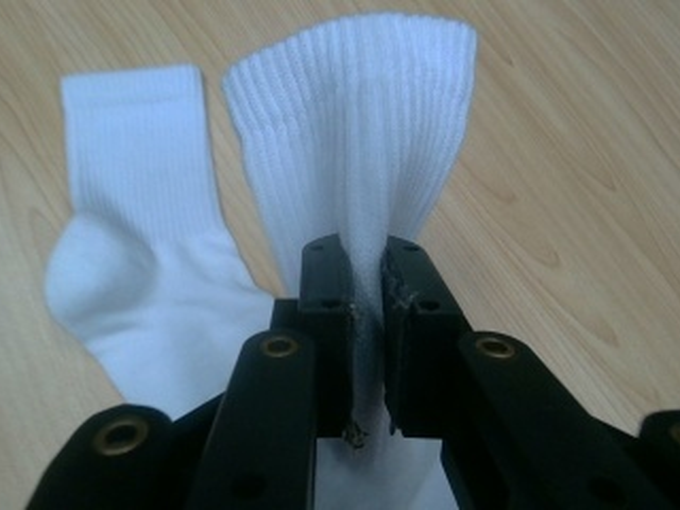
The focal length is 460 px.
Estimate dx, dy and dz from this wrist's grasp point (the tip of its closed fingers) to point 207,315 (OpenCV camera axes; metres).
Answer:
(-0.065, 0.022, 0.101)

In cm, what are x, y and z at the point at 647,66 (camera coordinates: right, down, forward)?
(20.4, -12.5, 31.7)

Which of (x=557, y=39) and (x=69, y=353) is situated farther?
(x=557, y=39)

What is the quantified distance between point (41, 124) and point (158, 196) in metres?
0.074

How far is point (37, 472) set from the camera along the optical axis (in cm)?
18.6

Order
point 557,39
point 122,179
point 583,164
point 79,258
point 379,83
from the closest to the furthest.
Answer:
1. point 379,83
2. point 79,258
3. point 122,179
4. point 583,164
5. point 557,39

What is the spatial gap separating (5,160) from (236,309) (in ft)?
0.456

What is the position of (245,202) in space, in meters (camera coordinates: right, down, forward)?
(-0.049, -0.027, 0.238)

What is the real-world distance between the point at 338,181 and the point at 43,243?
0.577 feet

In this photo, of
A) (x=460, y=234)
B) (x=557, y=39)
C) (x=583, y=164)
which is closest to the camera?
(x=460, y=234)

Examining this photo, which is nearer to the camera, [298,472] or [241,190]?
[298,472]

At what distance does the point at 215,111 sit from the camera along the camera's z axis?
0.250m

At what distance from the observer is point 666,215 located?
286 millimetres

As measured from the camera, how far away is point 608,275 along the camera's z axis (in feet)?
0.874

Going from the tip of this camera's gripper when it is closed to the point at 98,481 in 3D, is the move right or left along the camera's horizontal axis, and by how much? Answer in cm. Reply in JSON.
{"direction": "left", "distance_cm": 2.9}

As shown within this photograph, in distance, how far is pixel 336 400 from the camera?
0.078 m

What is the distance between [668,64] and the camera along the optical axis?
32.2 centimetres

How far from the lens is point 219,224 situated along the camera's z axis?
228 mm

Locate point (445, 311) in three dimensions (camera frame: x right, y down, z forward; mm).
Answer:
(17, 9, 76)

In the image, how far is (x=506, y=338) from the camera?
75 mm

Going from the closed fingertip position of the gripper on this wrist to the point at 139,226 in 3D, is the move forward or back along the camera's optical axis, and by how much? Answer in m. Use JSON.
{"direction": "forward", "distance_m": 0.107}

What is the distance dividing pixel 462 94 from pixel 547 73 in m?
0.225

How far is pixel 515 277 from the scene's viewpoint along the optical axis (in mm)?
255

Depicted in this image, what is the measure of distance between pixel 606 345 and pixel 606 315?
0.016 m

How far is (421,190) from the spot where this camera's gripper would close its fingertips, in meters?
0.029

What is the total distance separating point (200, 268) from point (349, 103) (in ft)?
0.452

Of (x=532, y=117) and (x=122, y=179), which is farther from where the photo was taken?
(x=532, y=117)
